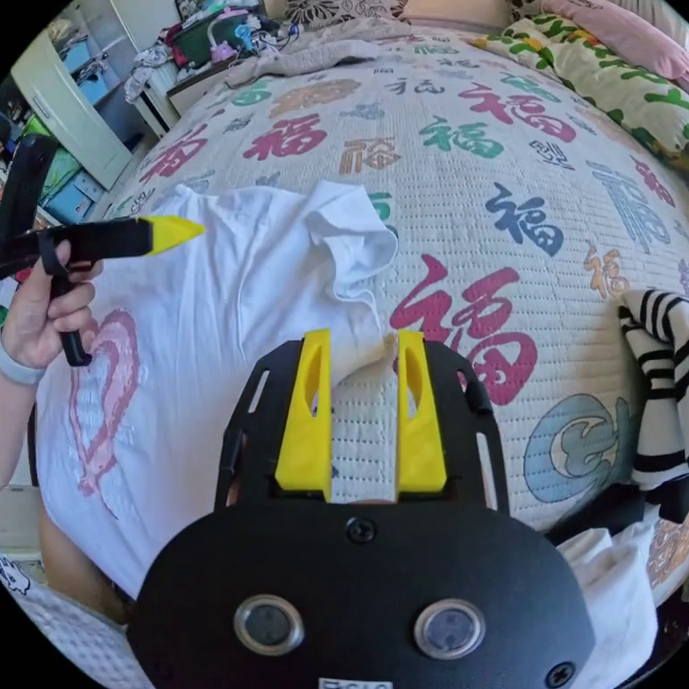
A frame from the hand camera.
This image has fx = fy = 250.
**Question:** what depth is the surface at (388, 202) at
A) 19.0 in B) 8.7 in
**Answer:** B

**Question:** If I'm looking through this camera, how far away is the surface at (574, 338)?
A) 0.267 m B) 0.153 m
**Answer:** B

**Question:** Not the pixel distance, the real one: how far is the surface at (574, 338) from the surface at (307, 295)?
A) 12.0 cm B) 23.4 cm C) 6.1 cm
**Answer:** B

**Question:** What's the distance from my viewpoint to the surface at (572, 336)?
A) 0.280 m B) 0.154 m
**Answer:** B

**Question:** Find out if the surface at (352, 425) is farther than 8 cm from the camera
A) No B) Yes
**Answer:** B

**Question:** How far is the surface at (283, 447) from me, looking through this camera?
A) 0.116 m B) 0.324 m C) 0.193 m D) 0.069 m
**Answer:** D

